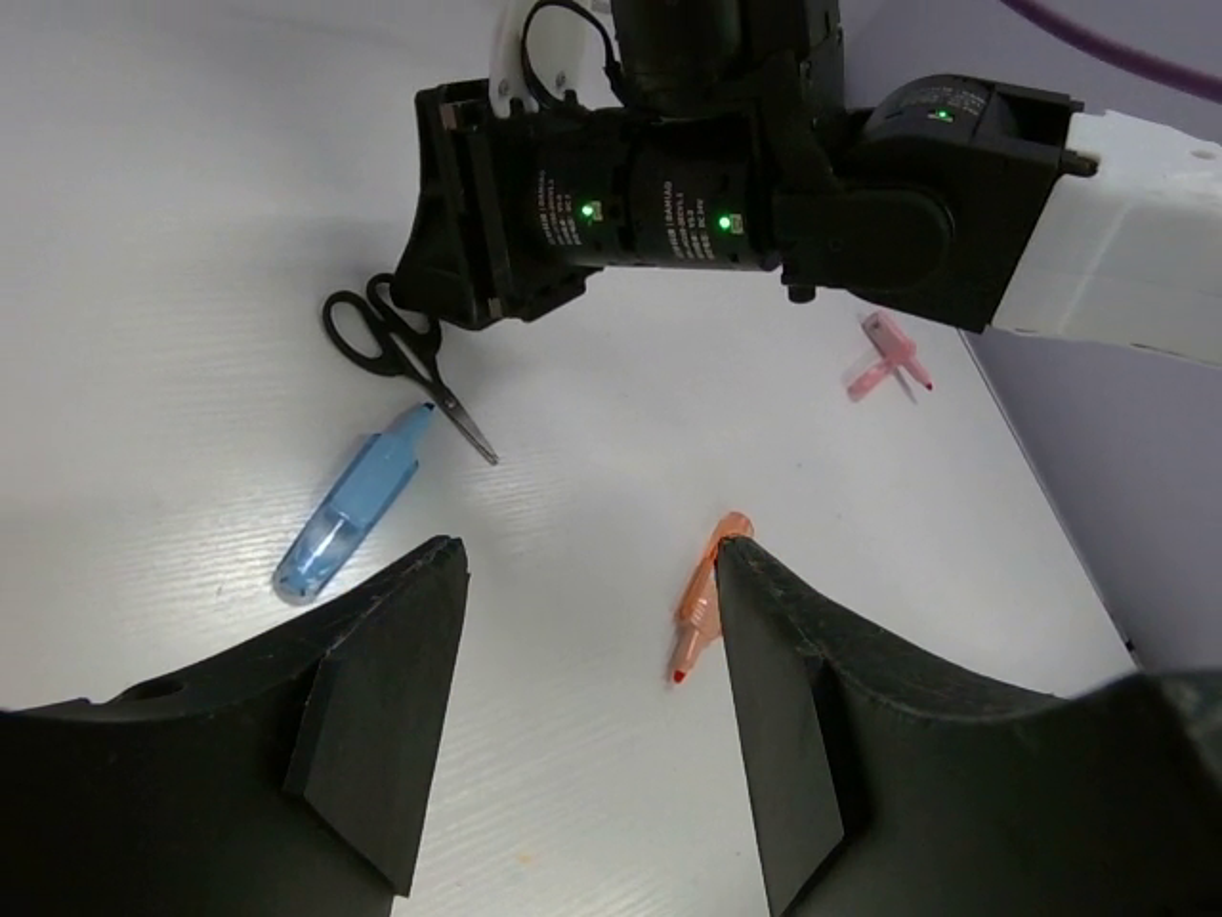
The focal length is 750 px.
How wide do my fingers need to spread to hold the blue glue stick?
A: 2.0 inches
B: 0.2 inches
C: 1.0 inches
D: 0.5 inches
C
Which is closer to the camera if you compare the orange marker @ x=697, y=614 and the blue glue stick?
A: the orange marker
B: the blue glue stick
B
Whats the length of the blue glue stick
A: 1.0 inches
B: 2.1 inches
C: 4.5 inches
C
